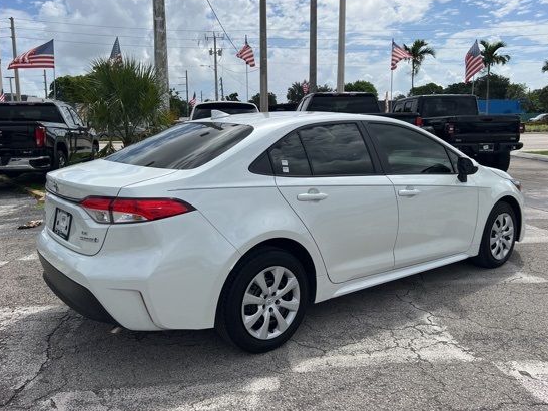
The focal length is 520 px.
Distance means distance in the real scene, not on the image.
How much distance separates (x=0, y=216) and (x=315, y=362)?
6.74 metres

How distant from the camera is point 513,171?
1424 cm

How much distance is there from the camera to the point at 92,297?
121 inches

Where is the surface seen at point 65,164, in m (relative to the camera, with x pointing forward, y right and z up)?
(11.34, -4.58, 0.89)

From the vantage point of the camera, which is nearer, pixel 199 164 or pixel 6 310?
pixel 199 164

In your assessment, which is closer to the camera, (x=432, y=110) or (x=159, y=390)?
(x=159, y=390)

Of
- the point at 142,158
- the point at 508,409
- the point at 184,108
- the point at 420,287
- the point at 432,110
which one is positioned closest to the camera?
the point at 508,409

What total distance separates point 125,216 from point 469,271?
365 centimetres

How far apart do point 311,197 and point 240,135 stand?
2.15 feet

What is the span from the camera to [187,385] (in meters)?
3.15

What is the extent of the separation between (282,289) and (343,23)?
16858mm

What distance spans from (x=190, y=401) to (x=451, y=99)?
12790mm

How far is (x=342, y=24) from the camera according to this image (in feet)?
61.1

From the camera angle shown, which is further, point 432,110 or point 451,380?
point 432,110

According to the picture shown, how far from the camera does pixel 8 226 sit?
745 centimetres

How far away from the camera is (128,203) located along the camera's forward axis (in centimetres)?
300

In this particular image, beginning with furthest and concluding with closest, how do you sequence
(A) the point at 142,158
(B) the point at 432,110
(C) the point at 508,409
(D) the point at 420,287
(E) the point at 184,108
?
(E) the point at 184,108 > (B) the point at 432,110 > (D) the point at 420,287 > (A) the point at 142,158 > (C) the point at 508,409

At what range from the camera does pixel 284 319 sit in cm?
357

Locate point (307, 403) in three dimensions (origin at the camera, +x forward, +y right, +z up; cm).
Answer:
(296, 19, -111)

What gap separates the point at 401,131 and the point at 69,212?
2.72 meters

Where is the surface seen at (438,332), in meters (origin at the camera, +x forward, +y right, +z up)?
(3.89, 1.21, -0.94)

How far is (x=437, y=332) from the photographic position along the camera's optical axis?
3887 millimetres

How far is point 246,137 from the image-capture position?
11.7 feet
